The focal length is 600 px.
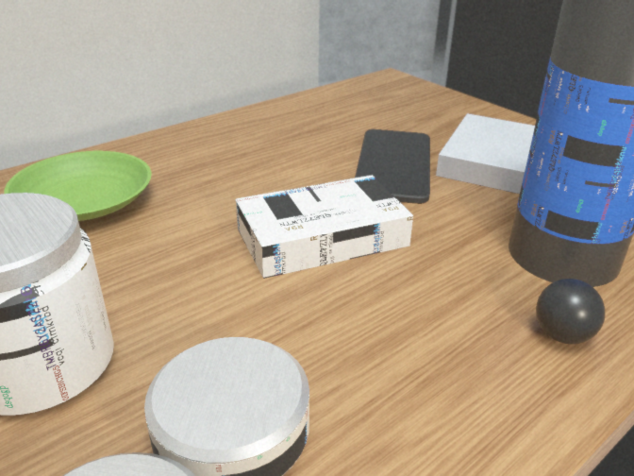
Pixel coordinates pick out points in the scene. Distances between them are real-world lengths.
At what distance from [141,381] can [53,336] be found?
0.213 feet

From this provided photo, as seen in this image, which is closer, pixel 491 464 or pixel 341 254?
pixel 491 464

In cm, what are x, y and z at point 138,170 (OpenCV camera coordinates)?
(-16.5, -6.2, 56.1)

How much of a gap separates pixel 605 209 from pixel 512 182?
0.159 metres

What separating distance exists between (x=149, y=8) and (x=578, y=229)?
0.631 metres

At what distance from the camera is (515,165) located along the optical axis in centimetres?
56.1

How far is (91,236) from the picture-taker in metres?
0.496

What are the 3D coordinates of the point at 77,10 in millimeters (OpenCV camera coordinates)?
(-293, -278, 745)

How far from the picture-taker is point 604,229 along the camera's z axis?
0.416 metres

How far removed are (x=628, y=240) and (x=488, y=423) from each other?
194mm

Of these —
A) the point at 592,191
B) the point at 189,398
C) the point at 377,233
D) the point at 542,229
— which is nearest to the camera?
the point at 189,398

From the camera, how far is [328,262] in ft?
1.526

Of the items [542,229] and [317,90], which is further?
[317,90]

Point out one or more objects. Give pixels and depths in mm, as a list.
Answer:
- phone (397,162): 600 mm
- bowl (86,180): 567 mm
- can (230,409): 303 mm
- box (322,225): 458 mm

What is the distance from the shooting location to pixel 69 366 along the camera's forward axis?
33.6 cm

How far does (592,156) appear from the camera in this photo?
0.390 metres

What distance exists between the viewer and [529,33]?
854mm

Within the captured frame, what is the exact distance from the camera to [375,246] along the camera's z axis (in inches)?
18.68
